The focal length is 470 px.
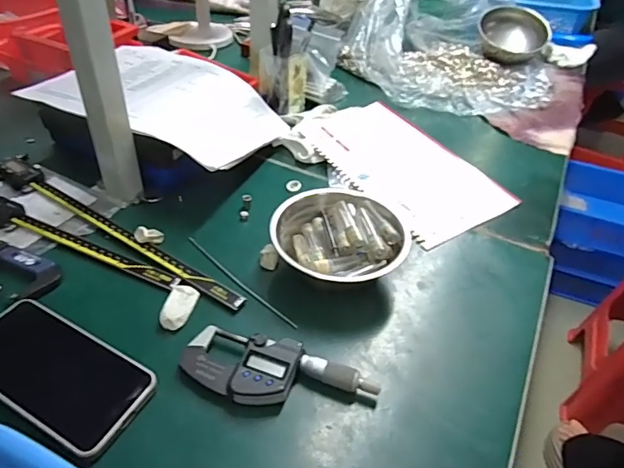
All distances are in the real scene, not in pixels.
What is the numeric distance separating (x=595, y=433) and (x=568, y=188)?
818mm

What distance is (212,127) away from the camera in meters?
0.575

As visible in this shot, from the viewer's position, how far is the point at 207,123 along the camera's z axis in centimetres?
57.6

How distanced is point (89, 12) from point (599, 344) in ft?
4.475

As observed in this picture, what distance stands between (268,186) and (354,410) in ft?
0.967

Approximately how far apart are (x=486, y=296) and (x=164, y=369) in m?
0.302

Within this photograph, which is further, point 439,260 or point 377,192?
point 377,192

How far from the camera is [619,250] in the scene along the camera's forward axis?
1.387m

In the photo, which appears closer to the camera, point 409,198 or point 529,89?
point 409,198

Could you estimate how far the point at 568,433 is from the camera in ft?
3.680

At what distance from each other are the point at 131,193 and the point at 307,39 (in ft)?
1.106

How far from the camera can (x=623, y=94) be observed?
7.108ft

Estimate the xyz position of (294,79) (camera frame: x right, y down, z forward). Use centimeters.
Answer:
(-2.6, -22.8, 68.5)

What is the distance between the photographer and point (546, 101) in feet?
2.708

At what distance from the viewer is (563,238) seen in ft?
4.808

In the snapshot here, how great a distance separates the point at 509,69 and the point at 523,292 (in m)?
0.621

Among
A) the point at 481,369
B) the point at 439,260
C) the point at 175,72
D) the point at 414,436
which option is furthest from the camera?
the point at 175,72

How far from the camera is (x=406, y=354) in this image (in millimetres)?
404

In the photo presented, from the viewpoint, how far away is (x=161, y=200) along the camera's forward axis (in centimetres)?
54.0

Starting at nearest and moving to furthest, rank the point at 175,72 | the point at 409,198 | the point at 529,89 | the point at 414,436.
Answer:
the point at 414,436
the point at 409,198
the point at 175,72
the point at 529,89

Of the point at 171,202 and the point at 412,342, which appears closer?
the point at 412,342

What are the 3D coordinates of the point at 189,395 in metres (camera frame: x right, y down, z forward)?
(-0.094, 0.123, 0.357)

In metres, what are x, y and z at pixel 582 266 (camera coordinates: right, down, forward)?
(0.813, 0.096, 1.461)
